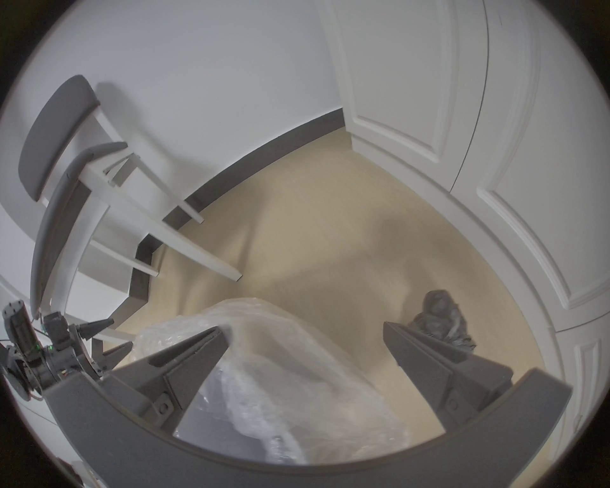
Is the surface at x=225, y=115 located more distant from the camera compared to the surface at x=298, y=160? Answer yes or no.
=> No.
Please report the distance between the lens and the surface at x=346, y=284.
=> Roughly 0.353 m.
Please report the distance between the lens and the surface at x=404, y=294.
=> Roughly 0.305 m.
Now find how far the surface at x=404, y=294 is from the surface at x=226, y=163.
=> Roughly 0.745 m.
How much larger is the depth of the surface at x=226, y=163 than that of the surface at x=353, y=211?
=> Roughly 0.154 m.
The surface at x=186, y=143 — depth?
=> Roughly 0.461 m.
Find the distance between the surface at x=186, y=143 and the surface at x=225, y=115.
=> Roughly 0.176 m.
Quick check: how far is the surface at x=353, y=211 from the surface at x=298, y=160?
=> Roughly 0.360 m.
